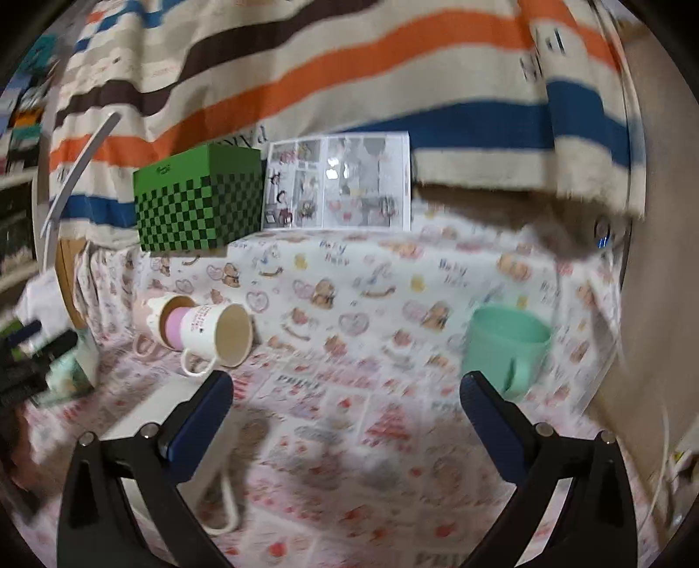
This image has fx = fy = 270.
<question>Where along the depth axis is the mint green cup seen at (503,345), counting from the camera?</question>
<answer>~0.204 meters.</answer>
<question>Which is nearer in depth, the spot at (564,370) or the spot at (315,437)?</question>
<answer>The spot at (315,437).</answer>
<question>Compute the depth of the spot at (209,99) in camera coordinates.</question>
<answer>~0.298 meters.</answer>
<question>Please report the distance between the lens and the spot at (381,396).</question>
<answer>~0.269 meters.</answer>
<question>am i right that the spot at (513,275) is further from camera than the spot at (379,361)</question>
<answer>No.</answer>
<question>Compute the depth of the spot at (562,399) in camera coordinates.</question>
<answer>~0.270 meters.</answer>
